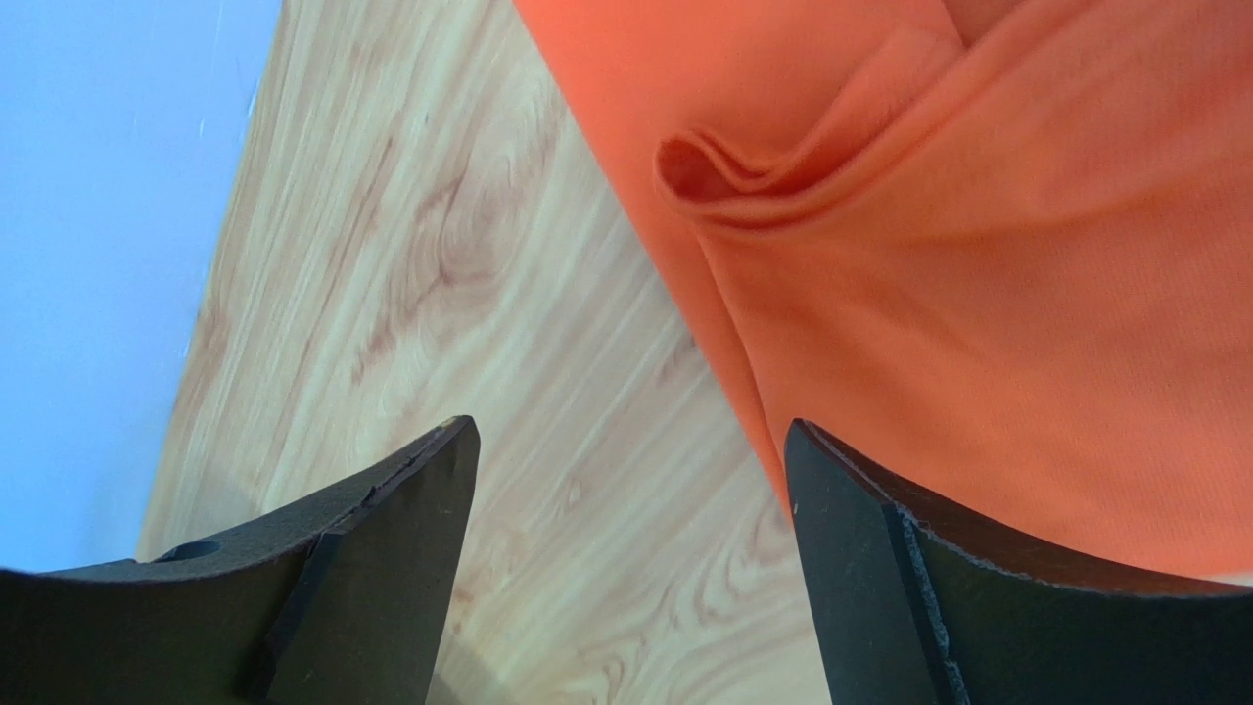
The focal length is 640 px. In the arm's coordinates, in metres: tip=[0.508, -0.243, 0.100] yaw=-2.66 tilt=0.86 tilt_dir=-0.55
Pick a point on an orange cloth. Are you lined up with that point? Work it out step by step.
Orange cloth: pixel (942, 216)
Spot straight below the gripper: (752, 382)
Gap right in the image ≈ 0.055 m
Gap up in the image ≈ 0.054 m
Image right, in the arm's axes = (cos(yaw), sin(yaw)) = (cos(-2.66), sin(-2.66)) = (-0.886, -0.463)
Image up, in the arm's axes = (-sin(yaw), cos(yaw)) = (0.463, -0.886)
Move = gap right · image right + gap up · image up = 0.055 · (-0.886, -0.463) + 0.054 · (0.463, -0.886) = (-0.024, -0.073) m
Goal = tip + move = (0.508, -0.243) + (-0.024, -0.073) = (0.484, -0.316) m
Length of the move = √((-0.024)² + (-0.073)²) = 0.077 m
Lined up (within 0.02 m)? 0.077 ≥ 0.02, so no
